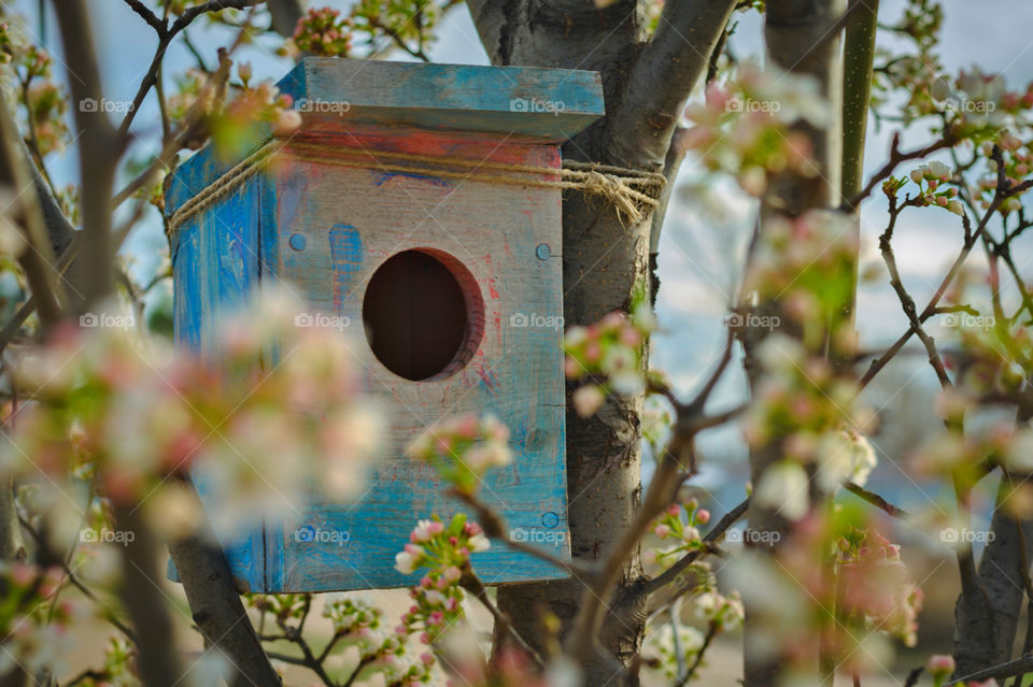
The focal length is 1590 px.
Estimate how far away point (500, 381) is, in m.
0.734
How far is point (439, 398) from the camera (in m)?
0.720
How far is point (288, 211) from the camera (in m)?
0.697
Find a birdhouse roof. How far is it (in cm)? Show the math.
Pixel: (416, 105)
Opposite edges: (178, 167), (600, 83)
Span in the image = sqrt((600 - 178)^2 + (167 - 83)^2) = 430 px
True span: about 18.8 cm
Distance = focal length * true span / span in the image = 1590 * 18.8 / 430 = 69.5 cm
